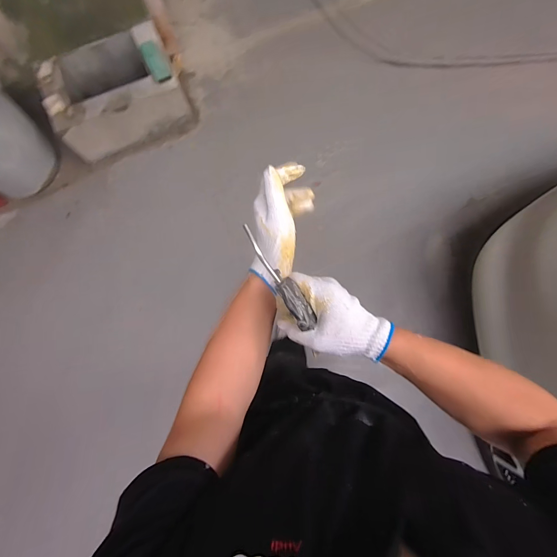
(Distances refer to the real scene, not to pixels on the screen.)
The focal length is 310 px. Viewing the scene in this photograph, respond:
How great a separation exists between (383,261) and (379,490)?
1406 mm

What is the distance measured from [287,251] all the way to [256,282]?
0.199 feet

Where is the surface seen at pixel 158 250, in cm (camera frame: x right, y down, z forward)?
(-65.0, -15.5, 168.9)

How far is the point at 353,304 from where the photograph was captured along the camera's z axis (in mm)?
382

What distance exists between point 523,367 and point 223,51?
1963 mm

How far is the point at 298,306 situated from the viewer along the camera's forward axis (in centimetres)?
35.8

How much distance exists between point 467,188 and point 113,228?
5.717 feet

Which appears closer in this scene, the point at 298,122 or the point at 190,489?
the point at 190,489

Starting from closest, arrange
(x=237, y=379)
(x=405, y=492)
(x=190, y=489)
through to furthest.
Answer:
1. (x=405, y=492)
2. (x=190, y=489)
3. (x=237, y=379)

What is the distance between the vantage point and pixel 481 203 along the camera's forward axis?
1.422 m

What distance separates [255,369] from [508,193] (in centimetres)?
150.4

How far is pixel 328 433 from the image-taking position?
331mm

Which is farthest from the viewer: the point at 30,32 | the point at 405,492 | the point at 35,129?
the point at 35,129

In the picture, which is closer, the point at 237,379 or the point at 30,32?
the point at 237,379

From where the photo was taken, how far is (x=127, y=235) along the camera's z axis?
164.0 cm

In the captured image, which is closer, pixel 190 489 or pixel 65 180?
pixel 190 489

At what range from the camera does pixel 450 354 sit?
14.39 inches

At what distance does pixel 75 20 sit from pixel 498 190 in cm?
194.8

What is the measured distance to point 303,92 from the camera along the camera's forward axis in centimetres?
178.4

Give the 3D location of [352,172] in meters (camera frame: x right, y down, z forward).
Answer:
(0.369, -0.530, 1.548)

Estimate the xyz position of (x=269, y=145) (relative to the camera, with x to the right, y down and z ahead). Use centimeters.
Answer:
(-5.6, -78.2, 182.9)

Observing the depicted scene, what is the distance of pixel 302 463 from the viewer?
0.901 feet

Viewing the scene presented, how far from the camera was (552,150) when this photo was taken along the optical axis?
4.128 ft
